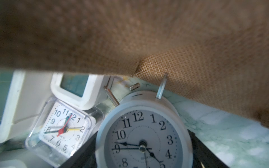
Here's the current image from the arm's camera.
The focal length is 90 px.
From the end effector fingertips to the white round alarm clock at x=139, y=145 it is 0.017 m.
